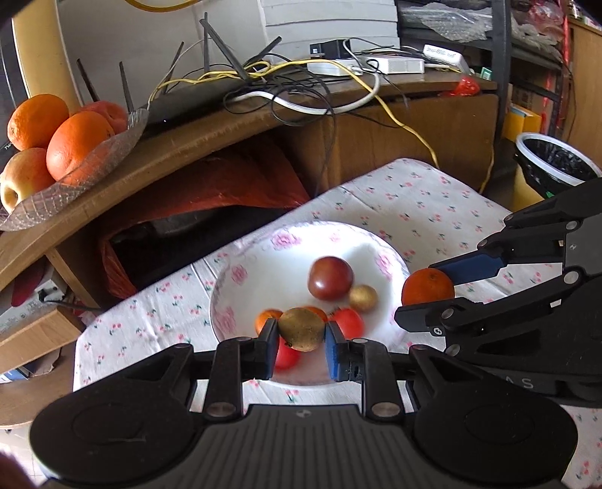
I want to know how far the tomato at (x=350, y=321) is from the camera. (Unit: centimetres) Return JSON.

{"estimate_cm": 21.3}

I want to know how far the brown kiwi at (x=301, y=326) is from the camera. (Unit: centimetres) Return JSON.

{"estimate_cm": 13.8}

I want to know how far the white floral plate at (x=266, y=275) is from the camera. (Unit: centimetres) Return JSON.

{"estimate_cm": 28.2}

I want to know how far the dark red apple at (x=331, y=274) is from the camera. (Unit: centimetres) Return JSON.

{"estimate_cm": 23.6}

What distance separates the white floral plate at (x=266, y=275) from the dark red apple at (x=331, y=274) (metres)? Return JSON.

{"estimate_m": 0.076}

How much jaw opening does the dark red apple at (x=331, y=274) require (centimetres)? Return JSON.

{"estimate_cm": 3.9}

